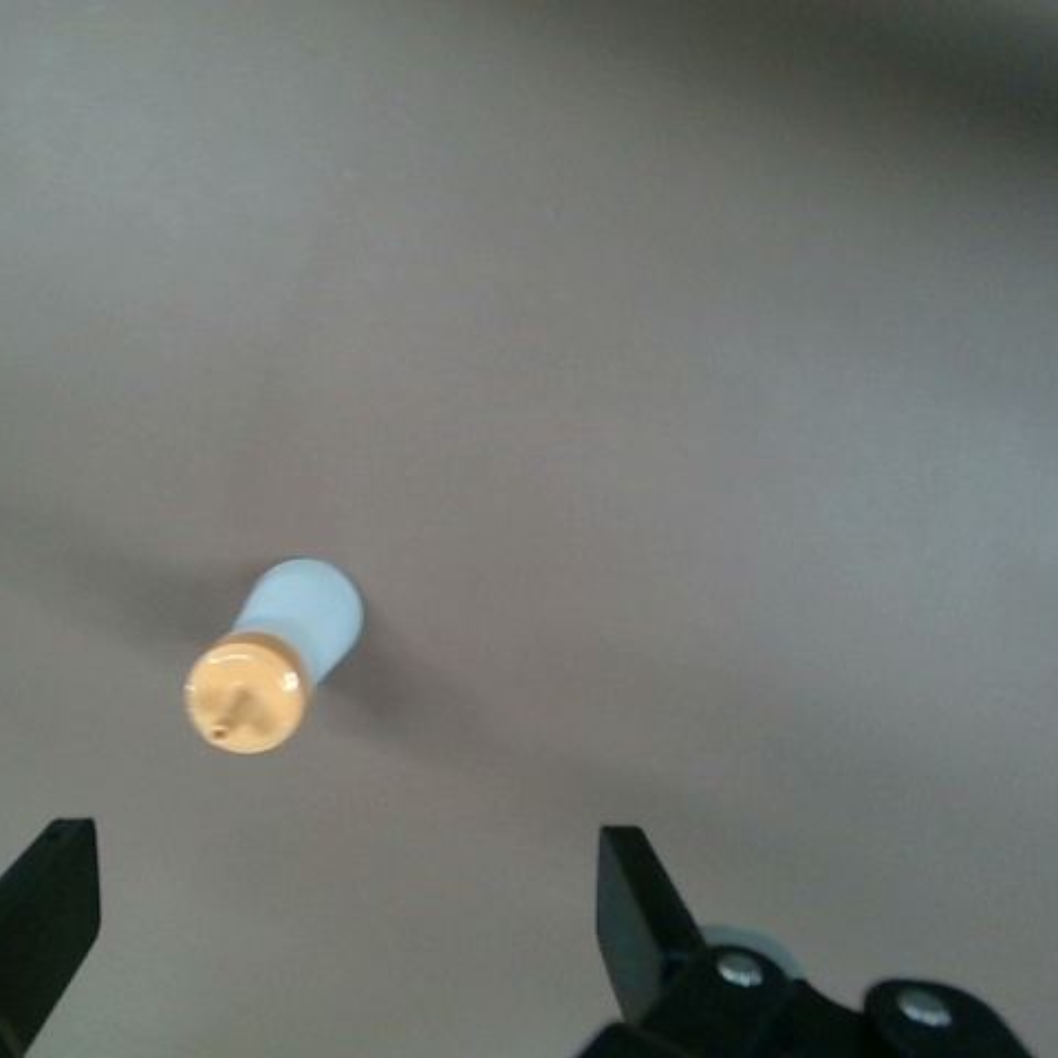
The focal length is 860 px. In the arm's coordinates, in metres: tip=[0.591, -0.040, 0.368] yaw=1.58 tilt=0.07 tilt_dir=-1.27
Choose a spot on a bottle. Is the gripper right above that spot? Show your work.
Bottle: pixel (252, 684)
Spot straight below the gripper: (427, 549)
Offset right in the picture ≈ -0.075 m
Offset up in the picture ≈ -0.039 m
Picture right, in the arm's axes = (cos(yaw), sin(yaw)) = (cos(1.58), sin(1.58)) = (-0.009, 1.000)
Picture up, in the arm's axes = (-sin(yaw), cos(yaw)) = (-1.000, -0.009)
Move = offset right × picture right + offset up × picture up = -0.075 × (-0.009, 1.000) + (-0.039) × (-1.000, -0.009) = (0.040, -0.075) m
Goal = tip + move = (0.591, -0.040) + (0.040, -0.075) = (0.631, -0.115) m
Distance to move = √(0.040² + (-0.075)²) = 0.085 m
Lined up (within 0.02 m)? 0.085 ≥ 0.02, so no
